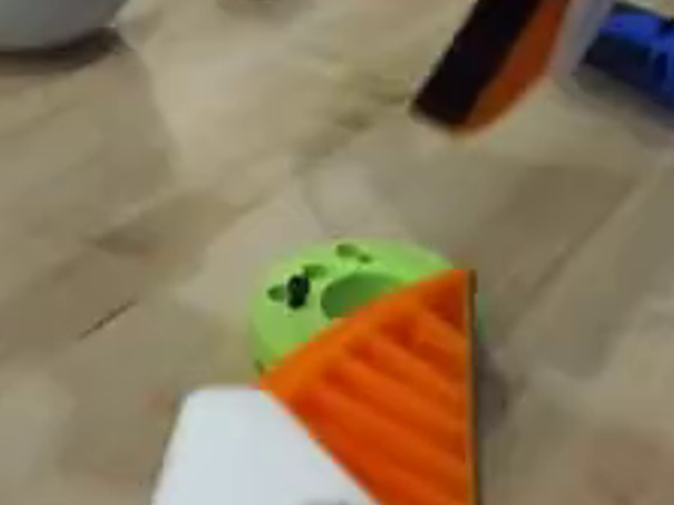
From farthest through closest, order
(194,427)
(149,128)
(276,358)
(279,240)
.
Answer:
(149,128), (279,240), (276,358), (194,427)

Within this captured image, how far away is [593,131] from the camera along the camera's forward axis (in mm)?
576

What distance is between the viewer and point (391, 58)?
0.642 m

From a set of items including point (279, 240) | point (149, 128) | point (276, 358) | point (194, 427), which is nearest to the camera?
point (194, 427)

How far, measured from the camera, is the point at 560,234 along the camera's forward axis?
49.8 centimetres

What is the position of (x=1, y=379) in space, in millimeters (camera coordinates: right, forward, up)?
(-121, 421, -47)

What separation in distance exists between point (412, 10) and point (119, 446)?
39.4 cm

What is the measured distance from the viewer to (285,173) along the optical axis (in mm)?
539

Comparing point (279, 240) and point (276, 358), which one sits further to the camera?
point (279, 240)

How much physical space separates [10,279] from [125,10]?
0.266 meters

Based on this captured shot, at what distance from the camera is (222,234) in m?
0.496

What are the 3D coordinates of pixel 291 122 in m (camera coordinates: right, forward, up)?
(-0.022, 0.577, 0.067)

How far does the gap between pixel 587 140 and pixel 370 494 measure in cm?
45.1

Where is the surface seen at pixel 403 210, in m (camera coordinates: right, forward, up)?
(0.032, 0.513, 0.020)

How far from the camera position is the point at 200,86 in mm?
610

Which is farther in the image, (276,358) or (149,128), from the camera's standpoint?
(149,128)

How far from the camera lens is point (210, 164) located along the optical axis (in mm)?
543

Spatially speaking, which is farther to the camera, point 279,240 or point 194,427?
point 279,240

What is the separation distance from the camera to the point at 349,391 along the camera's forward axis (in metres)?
0.164

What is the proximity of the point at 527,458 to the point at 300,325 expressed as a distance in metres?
0.097

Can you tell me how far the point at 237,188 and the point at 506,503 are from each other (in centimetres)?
22.0

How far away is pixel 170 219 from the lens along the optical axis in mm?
506

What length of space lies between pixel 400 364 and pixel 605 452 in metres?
0.244
